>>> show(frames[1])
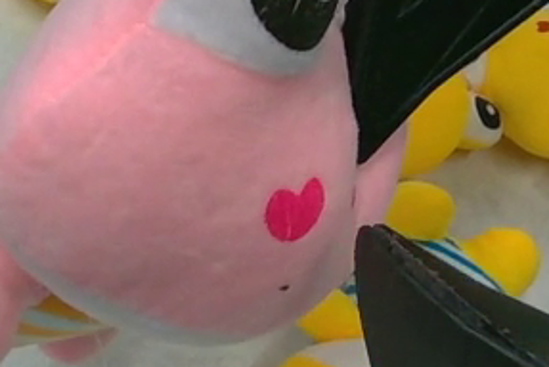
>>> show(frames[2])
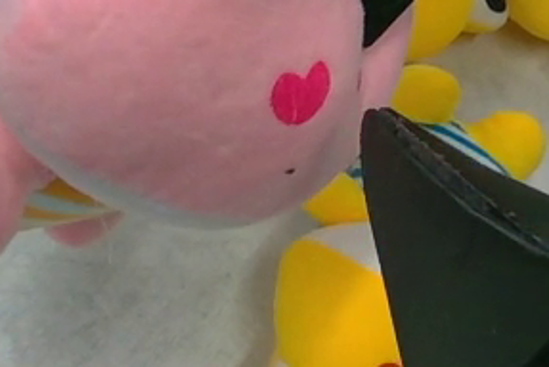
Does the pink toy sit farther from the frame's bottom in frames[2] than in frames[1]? Yes
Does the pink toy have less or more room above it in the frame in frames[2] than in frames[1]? Less
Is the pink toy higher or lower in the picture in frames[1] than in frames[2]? Lower
